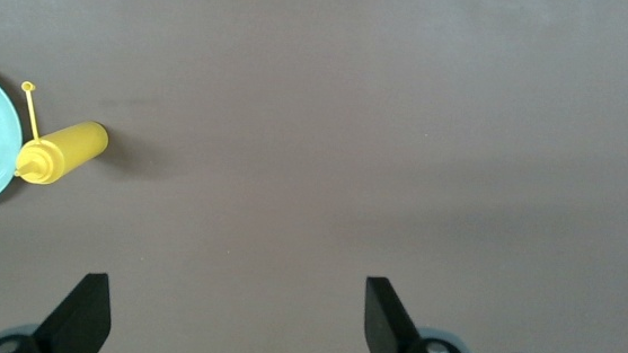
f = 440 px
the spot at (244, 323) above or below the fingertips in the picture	below
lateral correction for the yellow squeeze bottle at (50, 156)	left
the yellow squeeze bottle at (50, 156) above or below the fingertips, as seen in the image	above
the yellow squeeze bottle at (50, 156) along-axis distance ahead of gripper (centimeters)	27.7
